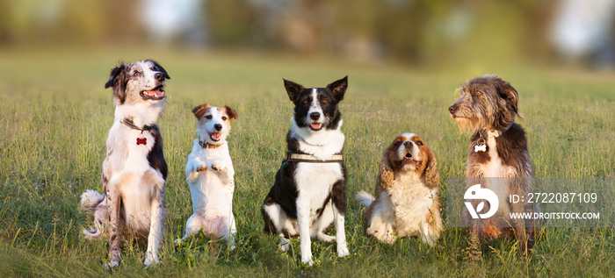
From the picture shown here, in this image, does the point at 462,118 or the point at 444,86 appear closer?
the point at 444,86

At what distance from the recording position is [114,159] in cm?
477

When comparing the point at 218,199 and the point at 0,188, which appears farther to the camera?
the point at 0,188

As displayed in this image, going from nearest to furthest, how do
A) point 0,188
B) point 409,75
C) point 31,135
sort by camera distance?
point 409,75
point 0,188
point 31,135

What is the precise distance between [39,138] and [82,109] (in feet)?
4.79

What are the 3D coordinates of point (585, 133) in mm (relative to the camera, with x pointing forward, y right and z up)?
(8539, 4773, 90)

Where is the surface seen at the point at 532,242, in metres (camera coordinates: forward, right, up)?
(5.26, 2.38, -1.10)

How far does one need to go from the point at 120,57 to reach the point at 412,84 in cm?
295

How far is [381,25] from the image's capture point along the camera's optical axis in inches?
129

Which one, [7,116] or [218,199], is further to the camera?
[7,116]

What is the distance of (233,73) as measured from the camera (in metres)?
6.45

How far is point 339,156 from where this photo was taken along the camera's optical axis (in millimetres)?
5047

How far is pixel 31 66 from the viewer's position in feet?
16.0

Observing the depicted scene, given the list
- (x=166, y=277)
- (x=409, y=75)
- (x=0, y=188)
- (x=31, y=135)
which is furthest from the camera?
(x=31, y=135)

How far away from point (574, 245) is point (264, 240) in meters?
3.14

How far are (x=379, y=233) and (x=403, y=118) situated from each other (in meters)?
3.81

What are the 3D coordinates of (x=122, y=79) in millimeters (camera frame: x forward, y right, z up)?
(4770, -1773, 573)

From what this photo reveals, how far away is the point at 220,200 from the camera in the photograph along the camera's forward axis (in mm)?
5145

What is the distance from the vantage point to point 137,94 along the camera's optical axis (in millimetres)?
4781

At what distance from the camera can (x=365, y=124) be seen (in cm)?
884

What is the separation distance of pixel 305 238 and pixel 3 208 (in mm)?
4073

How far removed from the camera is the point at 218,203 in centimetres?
514

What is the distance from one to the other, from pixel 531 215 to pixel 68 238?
4.98 metres
